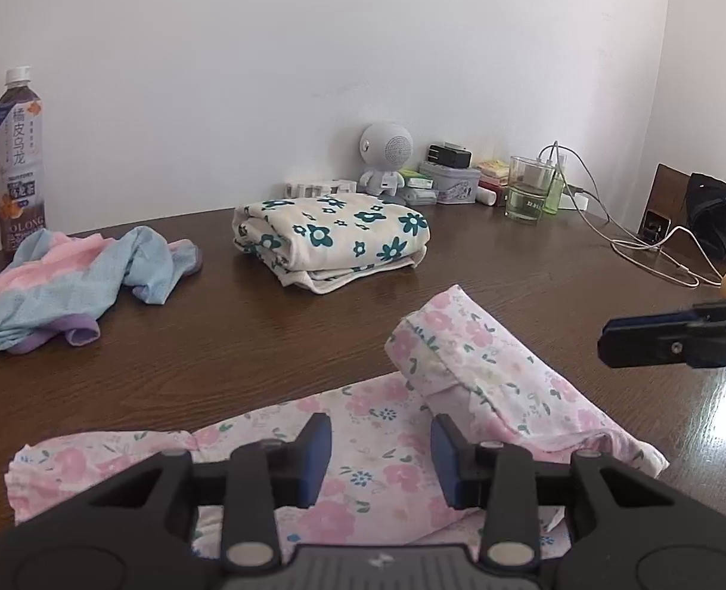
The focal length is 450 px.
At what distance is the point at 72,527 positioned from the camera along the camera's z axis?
0.180 feet

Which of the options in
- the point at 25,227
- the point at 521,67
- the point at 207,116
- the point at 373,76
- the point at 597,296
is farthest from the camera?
the point at 521,67

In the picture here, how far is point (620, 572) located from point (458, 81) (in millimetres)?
857

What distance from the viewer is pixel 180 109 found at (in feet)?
1.665

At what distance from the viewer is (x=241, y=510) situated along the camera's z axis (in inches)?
2.80

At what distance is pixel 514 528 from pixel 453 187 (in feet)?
2.460

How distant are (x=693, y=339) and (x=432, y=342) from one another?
124 millimetres

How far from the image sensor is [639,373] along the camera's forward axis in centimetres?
33.4

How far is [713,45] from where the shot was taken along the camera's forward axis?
1.043 m

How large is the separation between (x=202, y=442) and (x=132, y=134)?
449 mm

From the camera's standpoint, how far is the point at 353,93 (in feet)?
2.142

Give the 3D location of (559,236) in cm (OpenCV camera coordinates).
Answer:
(33.3, -10.3, 70.0)

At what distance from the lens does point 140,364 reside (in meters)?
0.270

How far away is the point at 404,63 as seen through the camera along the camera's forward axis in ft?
2.227

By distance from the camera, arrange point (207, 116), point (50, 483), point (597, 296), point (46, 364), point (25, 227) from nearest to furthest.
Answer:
point (50, 483) < point (46, 364) < point (25, 227) < point (597, 296) < point (207, 116)

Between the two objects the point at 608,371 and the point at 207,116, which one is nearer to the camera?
the point at 608,371

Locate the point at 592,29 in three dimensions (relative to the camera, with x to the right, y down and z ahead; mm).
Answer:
(613, -739, 933)

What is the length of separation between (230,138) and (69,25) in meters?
0.285

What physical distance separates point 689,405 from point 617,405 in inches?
3.49

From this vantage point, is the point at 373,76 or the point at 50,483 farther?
the point at 373,76

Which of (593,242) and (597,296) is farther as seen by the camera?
(593,242)

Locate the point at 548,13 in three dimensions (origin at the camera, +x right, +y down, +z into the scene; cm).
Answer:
(42.0, -66.4, 81.4)

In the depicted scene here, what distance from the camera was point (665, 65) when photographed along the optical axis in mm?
1226
